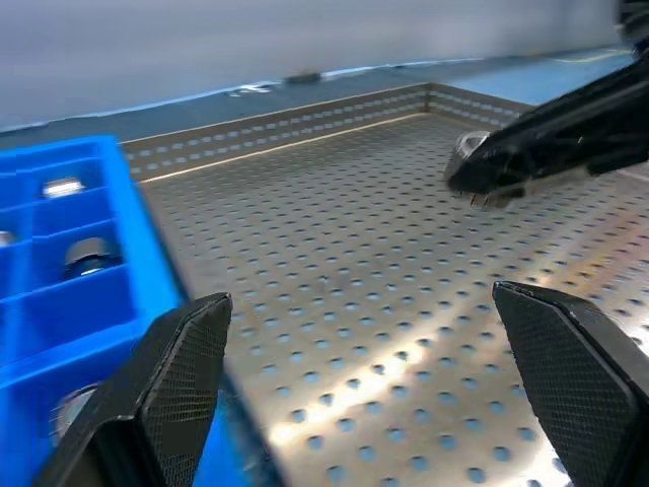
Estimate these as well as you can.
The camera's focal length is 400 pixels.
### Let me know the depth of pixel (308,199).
Roughly 366 millimeters

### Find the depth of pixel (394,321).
Roughly 231 millimeters

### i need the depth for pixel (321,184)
Roughly 393 millimeters

